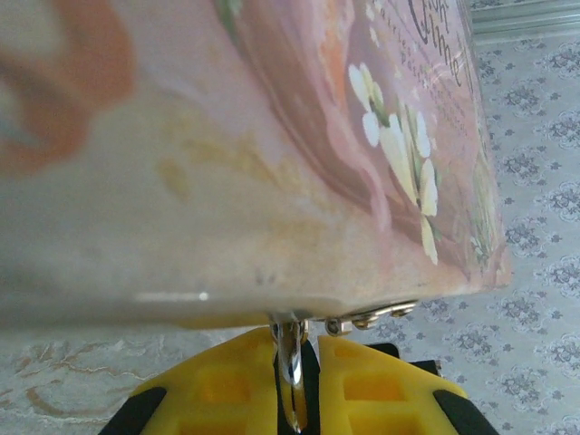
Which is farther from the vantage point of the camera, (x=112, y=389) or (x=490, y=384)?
(x=490, y=384)

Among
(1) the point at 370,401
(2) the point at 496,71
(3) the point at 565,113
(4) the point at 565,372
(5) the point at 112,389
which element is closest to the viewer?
(1) the point at 370,401

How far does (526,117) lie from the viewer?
1.920 feet

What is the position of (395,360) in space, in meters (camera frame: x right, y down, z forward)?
(0.021, 0.029, 0.072)

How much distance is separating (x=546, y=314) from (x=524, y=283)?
53mm

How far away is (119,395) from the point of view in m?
0.170

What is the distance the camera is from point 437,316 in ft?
1.925

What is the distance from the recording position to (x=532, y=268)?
1.814ft

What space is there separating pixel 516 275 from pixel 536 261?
3.8 cm

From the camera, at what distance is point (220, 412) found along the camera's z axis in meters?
0.059

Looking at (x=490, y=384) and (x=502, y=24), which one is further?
(x=502, y=24)

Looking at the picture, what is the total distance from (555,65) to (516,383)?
0.516m

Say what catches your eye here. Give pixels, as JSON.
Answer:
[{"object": "small metal clasp", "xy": [372, 318]}, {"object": "box", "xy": [227, 163]}]

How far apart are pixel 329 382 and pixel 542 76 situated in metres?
0.711

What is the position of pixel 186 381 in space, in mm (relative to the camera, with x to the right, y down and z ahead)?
(-20, 31, 67)

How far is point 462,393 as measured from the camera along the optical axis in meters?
0.060

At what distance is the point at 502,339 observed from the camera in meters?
0.553

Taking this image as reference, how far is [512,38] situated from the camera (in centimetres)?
60.4
